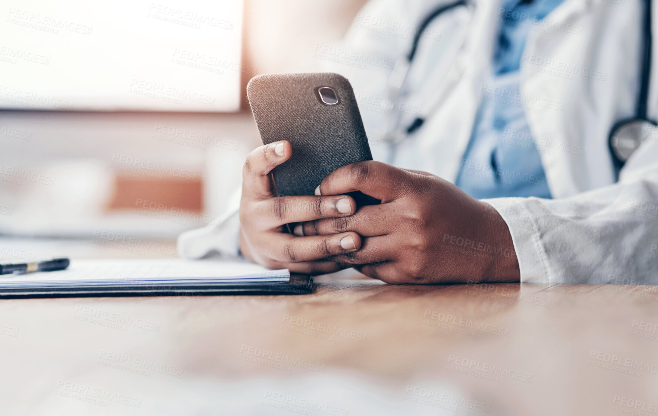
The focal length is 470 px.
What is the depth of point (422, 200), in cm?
31.7
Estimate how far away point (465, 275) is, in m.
0.330
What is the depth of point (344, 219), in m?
0.325
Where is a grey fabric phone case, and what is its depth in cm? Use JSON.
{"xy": [308, 128], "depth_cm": 31.0}
